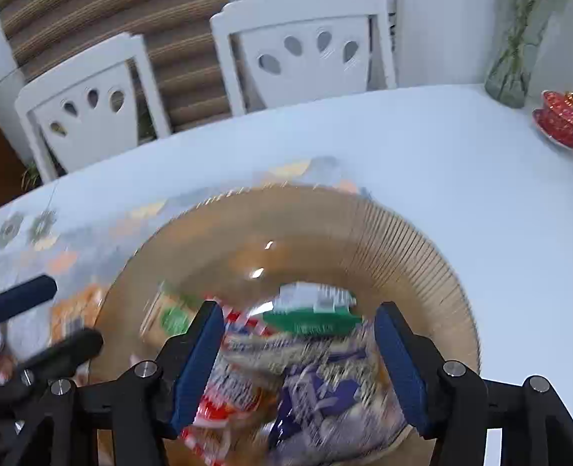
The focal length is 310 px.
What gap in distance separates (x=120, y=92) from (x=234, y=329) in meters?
0.628

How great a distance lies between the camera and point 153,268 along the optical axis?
0.238m

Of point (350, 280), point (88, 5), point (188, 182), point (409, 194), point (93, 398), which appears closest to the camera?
point (93, 398)

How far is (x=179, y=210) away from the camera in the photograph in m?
0.364

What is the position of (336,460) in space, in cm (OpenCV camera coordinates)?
(2.8, 13.2, 14.1)

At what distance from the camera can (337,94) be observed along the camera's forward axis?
2.000 ft

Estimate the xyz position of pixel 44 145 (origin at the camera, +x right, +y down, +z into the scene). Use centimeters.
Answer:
(-60.7, -21.5, 57.0)

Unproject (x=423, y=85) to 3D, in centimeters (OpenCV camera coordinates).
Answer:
(31.7, -34.3, 60.7)

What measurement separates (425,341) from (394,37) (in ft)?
2.484

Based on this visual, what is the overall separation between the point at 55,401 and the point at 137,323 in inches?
6.94

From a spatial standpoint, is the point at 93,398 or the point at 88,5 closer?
the point at 93,398

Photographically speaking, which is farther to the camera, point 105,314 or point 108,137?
point 108,137

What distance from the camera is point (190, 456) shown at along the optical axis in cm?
16.7

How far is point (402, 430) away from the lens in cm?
16.2

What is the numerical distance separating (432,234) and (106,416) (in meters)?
0.325

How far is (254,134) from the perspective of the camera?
449 millimetres

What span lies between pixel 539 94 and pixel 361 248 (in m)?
0.586

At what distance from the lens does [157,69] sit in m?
1.385

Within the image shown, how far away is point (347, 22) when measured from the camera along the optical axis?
0.521 meters

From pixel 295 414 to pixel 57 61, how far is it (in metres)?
1.899

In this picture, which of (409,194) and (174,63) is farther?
(174,63)

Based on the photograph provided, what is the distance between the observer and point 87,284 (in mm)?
301

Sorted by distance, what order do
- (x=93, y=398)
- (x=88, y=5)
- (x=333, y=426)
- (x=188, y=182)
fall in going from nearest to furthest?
(x=93, y=398) < (x=333, y=426) < (x=188, y=182) < (x=88, y=5)
